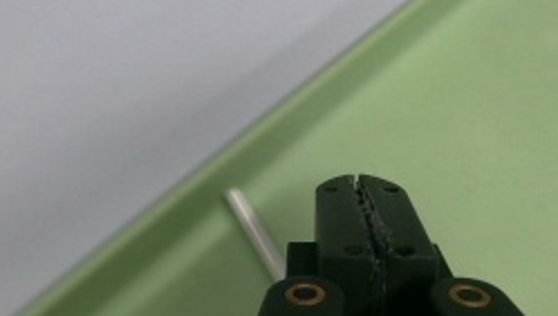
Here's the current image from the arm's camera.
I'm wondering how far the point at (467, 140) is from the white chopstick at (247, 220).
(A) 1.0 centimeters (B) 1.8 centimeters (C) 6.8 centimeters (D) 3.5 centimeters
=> C
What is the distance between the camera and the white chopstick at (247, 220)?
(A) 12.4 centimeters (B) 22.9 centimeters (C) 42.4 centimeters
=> A
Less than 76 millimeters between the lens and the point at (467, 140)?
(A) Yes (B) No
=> B
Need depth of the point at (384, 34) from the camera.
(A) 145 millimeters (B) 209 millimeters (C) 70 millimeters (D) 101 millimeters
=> A
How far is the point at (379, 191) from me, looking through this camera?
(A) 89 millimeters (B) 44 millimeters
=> A
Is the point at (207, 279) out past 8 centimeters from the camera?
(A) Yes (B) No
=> A
